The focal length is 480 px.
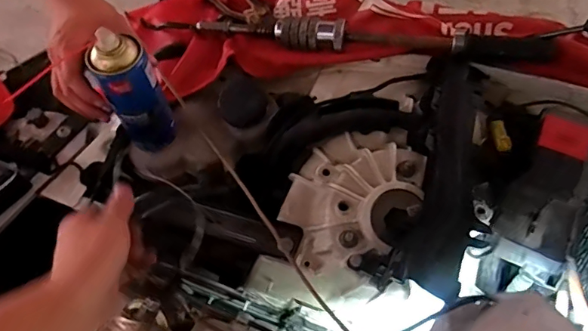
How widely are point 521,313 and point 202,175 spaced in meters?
0.43

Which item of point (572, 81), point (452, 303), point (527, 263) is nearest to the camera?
point (452, 303)

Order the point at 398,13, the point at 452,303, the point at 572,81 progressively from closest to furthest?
the point at 452,303 → the point at 572,81 → the point at 398,13

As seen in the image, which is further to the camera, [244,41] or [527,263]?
[244,41]

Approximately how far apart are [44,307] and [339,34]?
510mm

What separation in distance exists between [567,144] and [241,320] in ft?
1.39

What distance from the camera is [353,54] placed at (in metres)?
0.71

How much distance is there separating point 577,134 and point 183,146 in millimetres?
502

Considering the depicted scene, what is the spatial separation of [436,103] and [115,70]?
1.246 ft

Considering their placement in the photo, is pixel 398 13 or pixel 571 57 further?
pixel 398 13

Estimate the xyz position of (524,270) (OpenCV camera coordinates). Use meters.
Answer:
(0.256, 0.116, 0.520)

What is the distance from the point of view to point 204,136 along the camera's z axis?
0.68 meters

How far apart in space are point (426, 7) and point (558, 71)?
206 mm

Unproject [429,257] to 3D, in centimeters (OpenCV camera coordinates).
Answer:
(13.4, 9.1, 46.3)

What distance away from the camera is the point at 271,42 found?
73.3 cm

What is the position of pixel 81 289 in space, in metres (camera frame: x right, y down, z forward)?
(-0.159, 0.093, 0.354)

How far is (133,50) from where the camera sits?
21.59 inches

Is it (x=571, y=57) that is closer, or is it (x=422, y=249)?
(x=422, y=249)

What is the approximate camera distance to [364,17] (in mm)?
737

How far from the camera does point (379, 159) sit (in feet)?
1.89

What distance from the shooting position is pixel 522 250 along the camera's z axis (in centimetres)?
52.3

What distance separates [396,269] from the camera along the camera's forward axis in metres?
0.47

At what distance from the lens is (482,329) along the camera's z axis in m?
0.44
